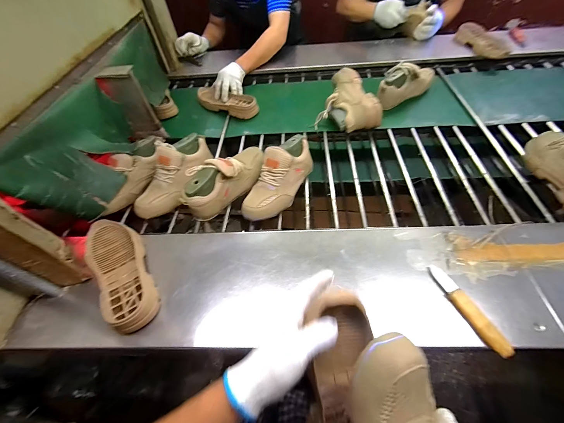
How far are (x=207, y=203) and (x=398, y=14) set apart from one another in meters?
1.16

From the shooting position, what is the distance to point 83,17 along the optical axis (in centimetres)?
72.5

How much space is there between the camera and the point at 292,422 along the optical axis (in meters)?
0.46

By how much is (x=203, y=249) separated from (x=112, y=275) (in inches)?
7.07

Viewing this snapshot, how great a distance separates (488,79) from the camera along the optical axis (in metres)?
0.94

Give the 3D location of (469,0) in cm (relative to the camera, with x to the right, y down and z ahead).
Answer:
(149.7, -168.3, 196.4)

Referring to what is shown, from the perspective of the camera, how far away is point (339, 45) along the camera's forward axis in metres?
1.26

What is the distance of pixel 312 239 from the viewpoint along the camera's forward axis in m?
0.54

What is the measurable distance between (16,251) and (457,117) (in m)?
1.15

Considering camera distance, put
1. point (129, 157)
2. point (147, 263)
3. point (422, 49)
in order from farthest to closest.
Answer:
point (422, 49) → point (129, 157) → point (147, 263)

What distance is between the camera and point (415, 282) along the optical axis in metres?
0.47

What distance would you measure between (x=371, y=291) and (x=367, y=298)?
0.01 metres

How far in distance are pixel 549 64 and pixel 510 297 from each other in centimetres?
111.4

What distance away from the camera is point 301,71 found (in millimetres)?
1058

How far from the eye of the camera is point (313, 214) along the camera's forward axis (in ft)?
3.35

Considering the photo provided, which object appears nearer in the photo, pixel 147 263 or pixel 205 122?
pixel 147 263

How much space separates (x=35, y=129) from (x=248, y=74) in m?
0.78

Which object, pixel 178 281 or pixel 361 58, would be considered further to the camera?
pixel 361 58

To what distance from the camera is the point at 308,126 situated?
83.5 centimetres

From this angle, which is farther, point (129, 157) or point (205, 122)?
point (205, 122)

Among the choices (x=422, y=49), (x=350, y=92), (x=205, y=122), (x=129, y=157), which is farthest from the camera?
(x=422, y=49)

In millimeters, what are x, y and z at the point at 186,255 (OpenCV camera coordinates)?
(-206, 95, 529)

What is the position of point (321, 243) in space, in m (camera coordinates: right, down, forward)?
(0.086, 0.070, 0.535)
